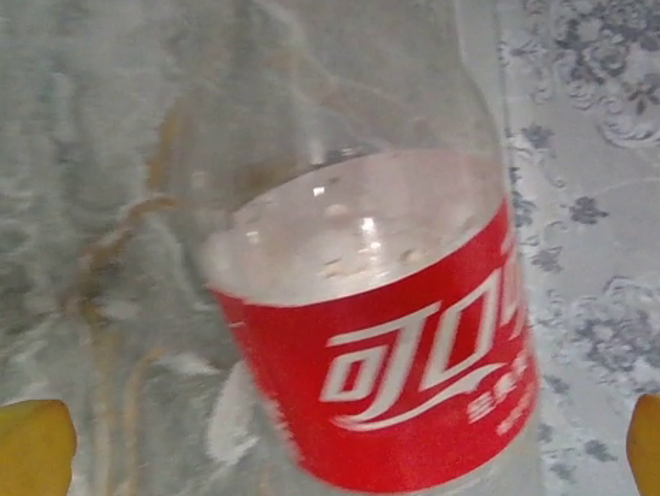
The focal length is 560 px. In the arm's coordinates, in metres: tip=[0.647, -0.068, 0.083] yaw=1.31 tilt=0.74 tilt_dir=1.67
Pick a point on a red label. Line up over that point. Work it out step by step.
Red label: at (402, 374)
Spot straight below the gripper: (332, 419)
Offset right in the picture ~ 0.008 m
Offset up in the picture ~ 0.009 m
Picture right, in the arm's axes = (cos(yaw), sin(yaw)) = (cos(1.31), sin(1.31)) = (0.258, 0.966)
Picture up, in the arm's axes = (-sin(yaw), cos(yaw)) = (-0.966, 0.258)
Move = offset right * picture right + offset up * picture up = 0.008 * (0.258, 0.966) + 0.009 * (-0.966, 0.258) = (-0.007, 0.010) m
New position = tip + move = (0.647, -0.068) + (-0.007, 0.010) = (0.640, -0.058) m
Distance to move = sqrt((-0.007)**2 + 0.010**2) = 0.012 m
Lined up to begin with (within 0.02 m)? 0.012 < 0.02, so yes
